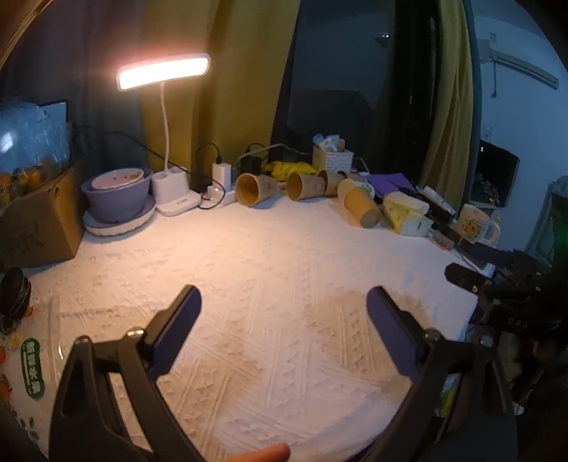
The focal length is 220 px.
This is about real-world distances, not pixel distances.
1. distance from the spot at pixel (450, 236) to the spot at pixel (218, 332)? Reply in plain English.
The distance separating the spot at pixel (450, 236) and the spot at pixel (218, 332) is roughly 0.536 meters.
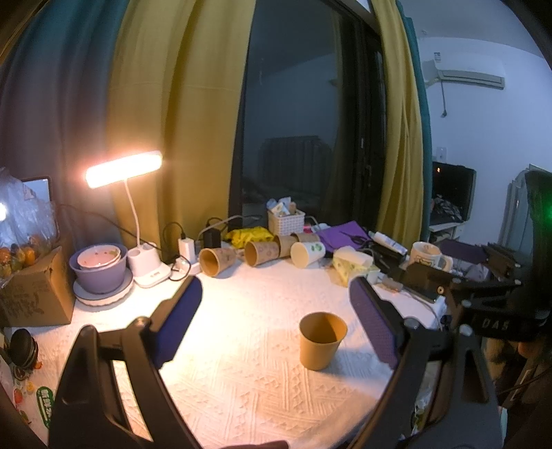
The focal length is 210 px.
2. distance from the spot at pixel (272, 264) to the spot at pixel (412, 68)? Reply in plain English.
The distance separating the spot at pixel (272, 264) and the spot at pixel (412, 68) is roughly 1.452 meters.
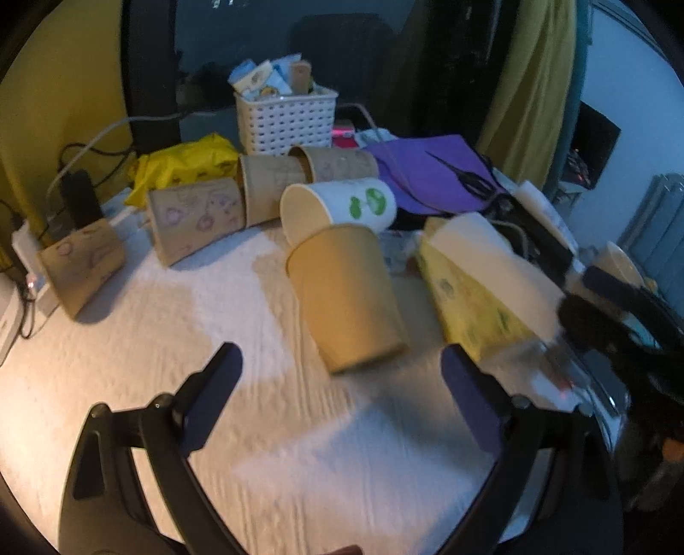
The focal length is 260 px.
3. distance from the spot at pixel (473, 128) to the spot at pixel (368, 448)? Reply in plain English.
The distance separating the spot at pixel (473, 128) and the spot at pixel (368, 448) is roughly 0.934 meters.
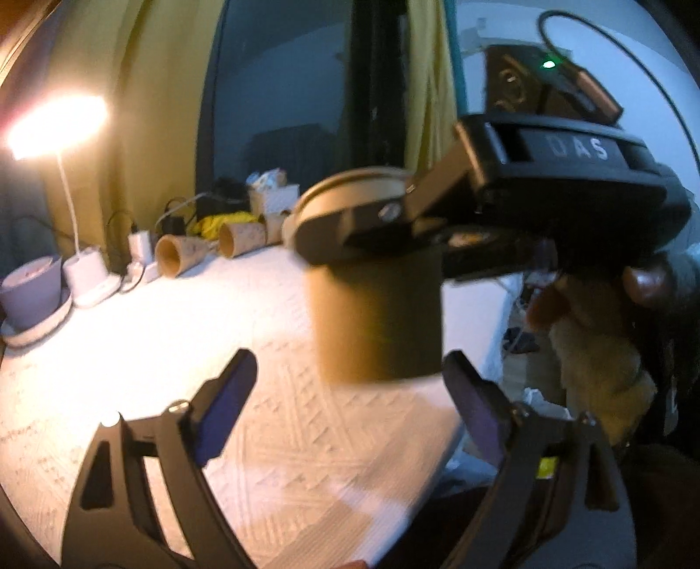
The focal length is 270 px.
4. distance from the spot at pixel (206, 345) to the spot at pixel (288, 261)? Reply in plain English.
The distance separating the spot at pixel (206, 345) and the spot at pixel (288, 261) is roughly 0.252 meters.
